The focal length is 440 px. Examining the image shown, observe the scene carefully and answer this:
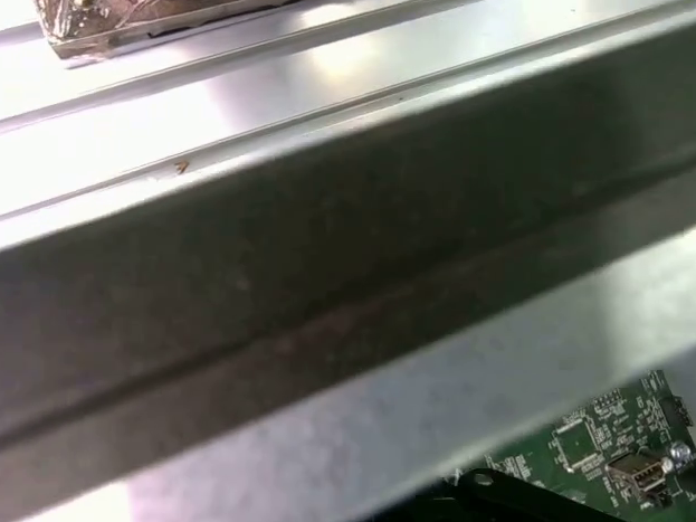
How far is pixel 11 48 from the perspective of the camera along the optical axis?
0.617 feet

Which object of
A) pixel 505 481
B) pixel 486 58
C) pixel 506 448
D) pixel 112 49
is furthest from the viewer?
pixel 486 58

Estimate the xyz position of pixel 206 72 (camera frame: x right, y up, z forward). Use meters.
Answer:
(-0.066, 0.087, 0.204)

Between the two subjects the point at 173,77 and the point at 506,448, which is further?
the point at 173,77

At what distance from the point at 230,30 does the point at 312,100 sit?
0.166ft

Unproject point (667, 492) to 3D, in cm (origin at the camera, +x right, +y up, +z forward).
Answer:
(13.5, -9.8, 18.5)

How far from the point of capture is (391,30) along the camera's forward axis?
0.731ft

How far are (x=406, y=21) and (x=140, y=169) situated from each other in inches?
5.83

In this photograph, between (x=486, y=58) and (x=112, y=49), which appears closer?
(x=112, y=49)

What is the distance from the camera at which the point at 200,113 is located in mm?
201

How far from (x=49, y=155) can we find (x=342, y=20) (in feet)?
0.486

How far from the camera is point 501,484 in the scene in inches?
4.07

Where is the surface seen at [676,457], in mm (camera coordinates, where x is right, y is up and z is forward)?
(141, -84, 188)

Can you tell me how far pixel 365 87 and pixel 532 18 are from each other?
102mm

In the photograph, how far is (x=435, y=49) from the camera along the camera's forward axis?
0.226m

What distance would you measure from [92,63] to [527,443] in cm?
24.8

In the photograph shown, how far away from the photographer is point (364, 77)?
218 mm

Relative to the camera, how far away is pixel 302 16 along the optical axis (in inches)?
8.49

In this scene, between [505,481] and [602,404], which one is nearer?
[505,481]

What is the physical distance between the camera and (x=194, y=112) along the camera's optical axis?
20.1 centimetres

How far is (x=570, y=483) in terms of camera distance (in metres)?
0.179

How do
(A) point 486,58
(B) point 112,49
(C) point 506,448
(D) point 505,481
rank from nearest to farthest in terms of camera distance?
(D) point 505,481 → (C) point 506,448 → (B) point 112,49 → (A) point 486,58

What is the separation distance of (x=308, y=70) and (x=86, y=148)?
10.6 cm
